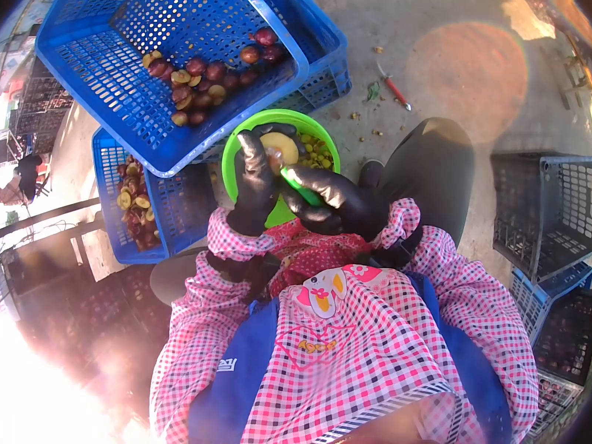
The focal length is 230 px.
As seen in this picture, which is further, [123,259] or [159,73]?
[123,259]

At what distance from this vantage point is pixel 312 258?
369 mm

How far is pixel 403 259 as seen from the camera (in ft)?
0.963

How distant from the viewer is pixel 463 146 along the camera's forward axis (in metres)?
0.255

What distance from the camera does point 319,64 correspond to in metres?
0.360

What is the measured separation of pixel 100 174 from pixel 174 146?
0.514m

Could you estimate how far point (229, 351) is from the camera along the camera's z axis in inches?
8.67

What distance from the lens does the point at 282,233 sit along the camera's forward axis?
0.481 m

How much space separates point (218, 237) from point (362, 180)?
1.590ft

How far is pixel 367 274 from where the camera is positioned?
0.249 meters

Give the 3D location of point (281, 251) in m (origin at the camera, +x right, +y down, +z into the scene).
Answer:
(-0.034, 0.069, 0.536)

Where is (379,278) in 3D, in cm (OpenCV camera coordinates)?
(9.4, 6.2, 23.5)

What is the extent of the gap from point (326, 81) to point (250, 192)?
1.236 ft

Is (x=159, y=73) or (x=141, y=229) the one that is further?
(x=141, y=229)

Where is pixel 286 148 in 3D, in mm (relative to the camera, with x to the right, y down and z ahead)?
(-12, -92, 272)

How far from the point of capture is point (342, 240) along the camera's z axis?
0.410 metres

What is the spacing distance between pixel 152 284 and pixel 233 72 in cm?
58.2

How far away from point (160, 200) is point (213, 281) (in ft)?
1.387

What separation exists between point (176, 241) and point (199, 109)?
0.420m

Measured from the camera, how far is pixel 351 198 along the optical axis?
269mm
